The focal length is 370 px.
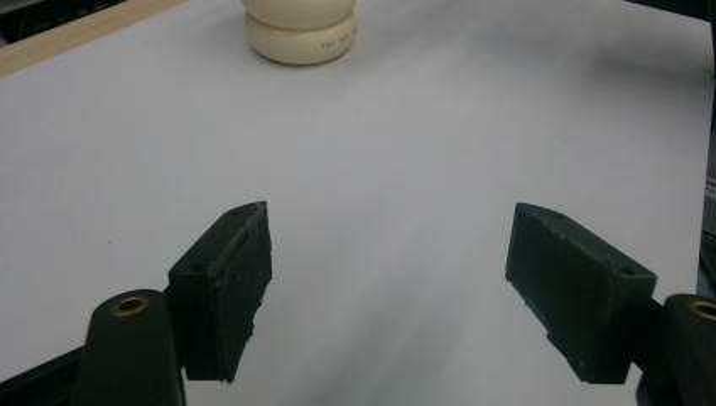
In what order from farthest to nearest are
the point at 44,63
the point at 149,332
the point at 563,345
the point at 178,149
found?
the point at 44,63
the point at 178,149
the point at 563,345
the point at 149,332

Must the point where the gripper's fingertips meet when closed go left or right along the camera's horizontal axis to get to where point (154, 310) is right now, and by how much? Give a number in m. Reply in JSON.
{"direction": "left", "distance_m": 0.046}

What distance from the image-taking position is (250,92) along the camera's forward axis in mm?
301

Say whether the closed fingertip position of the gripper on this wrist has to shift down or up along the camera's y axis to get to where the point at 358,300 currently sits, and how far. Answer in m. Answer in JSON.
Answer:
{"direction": "down", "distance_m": 0.044}

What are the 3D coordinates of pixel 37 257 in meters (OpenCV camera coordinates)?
(-0.178, 0.030, 0.202)

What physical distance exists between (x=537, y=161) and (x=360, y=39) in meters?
0.20

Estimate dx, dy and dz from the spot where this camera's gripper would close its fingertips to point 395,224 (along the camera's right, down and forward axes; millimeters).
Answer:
(14, 5, 113)

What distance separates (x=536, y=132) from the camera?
0.29 m

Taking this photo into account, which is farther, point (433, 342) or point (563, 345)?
point (433, 342)

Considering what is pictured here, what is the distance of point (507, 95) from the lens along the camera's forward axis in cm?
31.4

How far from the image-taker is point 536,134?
0.28 metres

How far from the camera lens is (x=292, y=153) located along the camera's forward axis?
0.26m

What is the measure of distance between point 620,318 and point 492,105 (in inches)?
10.40

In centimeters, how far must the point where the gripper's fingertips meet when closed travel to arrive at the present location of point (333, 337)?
9.4

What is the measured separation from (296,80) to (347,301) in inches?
7.98

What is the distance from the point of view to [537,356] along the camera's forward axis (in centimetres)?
18.1

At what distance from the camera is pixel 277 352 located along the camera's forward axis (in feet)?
0.58

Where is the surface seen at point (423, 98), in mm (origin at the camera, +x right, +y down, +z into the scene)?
(54, -87, 306)

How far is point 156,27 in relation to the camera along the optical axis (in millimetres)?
358

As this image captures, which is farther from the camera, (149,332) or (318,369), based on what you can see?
(318,369)

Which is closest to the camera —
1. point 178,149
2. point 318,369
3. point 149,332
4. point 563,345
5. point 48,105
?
point 149,332

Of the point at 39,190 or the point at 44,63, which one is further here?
the point at 44,63

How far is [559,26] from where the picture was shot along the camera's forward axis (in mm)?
393

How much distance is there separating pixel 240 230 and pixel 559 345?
0.07 meters

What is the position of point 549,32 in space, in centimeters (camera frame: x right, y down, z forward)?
(20.2, -18.0, 38.4)

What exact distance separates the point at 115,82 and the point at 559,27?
0.44m

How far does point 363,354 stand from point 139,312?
0.437ft
